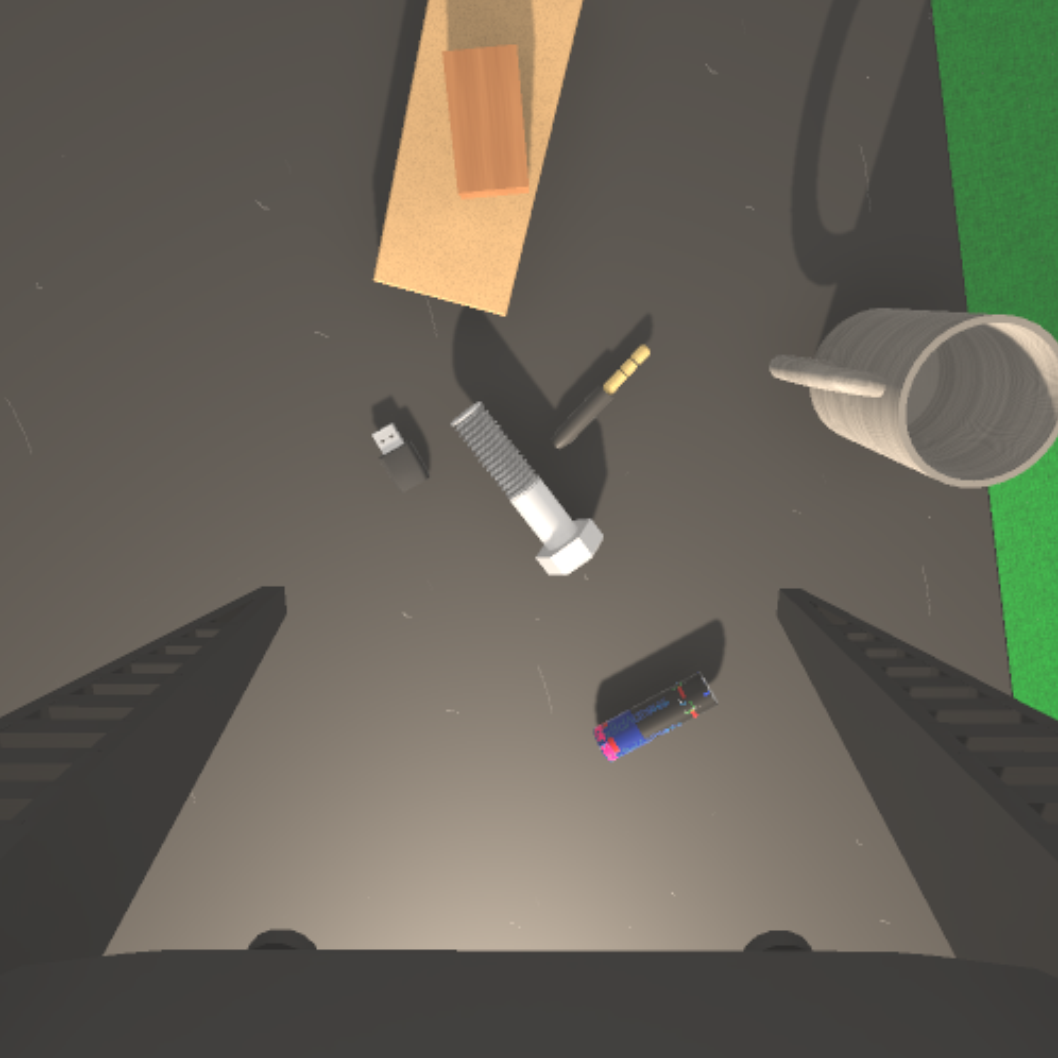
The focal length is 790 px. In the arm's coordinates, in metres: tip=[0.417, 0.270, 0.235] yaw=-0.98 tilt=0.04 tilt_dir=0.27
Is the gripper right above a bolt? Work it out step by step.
Bolt: pixel (530, 496)
Spot straight below the gripper: (526, 405)
Error right in the image ≈ 0.002 m
Error up in the image ≈ -0.042 m
Image right, in the arm's axes = (cos(yaw), sin(yaw)) = (cos(-0.98), sin(-0.98)) = (0.557, -0.830)
Image up, in the arm's axes = (-sin(yaw), cos(yaw)) = (0.830, 0.557)
Move = error right · image right + error up · image up = 0.002 · (0.557, -0.830) + (-0.042) · (0.830, 0.557) = (-0.034, -0.025) m
Goal = tip + move = (0.417, 0.270) + (-0.034, -0.025) = (0.383, 0.245) m
Length of the move = √((-0.034)² + (-0.025)²) = 0.042 m
Lined up (within 0.02 m)? 0.042 ≥ 0.02, so no
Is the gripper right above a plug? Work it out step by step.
Plug: pixel (598, 400)
Spot straight below the gripper: (526, 405)
Error right in the image ≈ 0.037 m
Error up in the image ≈ 0.004 m
Image right, in the arm's axes = (cos(yaw), sin(yaw)) = (cos(-0.98), sin(-0.98)) = (0.557, -0.830)
Image up, in the arm's axes = (-sin(yaw), cos(yaw)) = (0.830, 0.557)
Move = error right · image right + error up · image up = 0.037 · (0.557, -0.830) + 0.004 · (0.830, 0.557) = (0.024, -0.028) m
Goal = tip + move = (0.417, 0.270) + (0.024, -0.028) = (0.441, 0.242) m
Length of the move = √(0.024² + (-0.028)²) = 0.037 m
Lined up (within 0.02 m)? 0.037 ≥ 0.02, so no
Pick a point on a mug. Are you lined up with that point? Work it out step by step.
Mug: pixel (954, 398)
Spot straight below the gripper: (526, 405)
Error right in the image ≈ 0.211 m
Error up in the image ≈ 0.008 m
Image right, in the arm's axes = (cos(yaw), sin(yaw)) = (cos(-0.98), sin(-0.98)) = (0.557, -0.830)
Image up, in the arm's axes = (-sin(yaw), cos(yaw)) = (0.830, 0.557)
Move = error right · image right + error up · image up = 0.211 · (0.557, -0.830) + 0.008 · (0.830, 0.557) = (0.124, -0.171) m
Goal = tip + move = (0.417, 0.270) + (0.124, -0.171) = (0.541, 0.099) m
Length of the move = √(0.124² + (-0.171)²) = 0.211 m
Lined up (within 0.02 m)? 0.211 ≥ 0.02, so no
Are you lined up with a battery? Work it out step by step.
Battery: pixel (655, 717)
Spot straight below the gripper: (526, 405)
Error right in the image ≈ 0.072 m
Error up in the image ≈ -0.171 m
Image right, in the arm's axes = (cos(yaw), sin(yaw)) = (cos(-0.98), sin(-0.98)) = (0.557, -0.830)
Image up, in the arm's axes = (-sin(yaw), cos(yaw)) = (0.830, 0.557)
Move = error right · image right + error up · image up = 0.072 · (0.557, -0.830) + (-0.171) · (0.830, 0.557) = (-0.102, -0.155) m
Goal = tip + move = (0.417, 0.270) + (-0.102, -0.155) = (0.315, 0.115) m
Length of the move = √((-0.102)² + (-0.155)²) = 0.186 m
Lined up (within 0.02 m)? 0.186 ≥ 0.02, so no
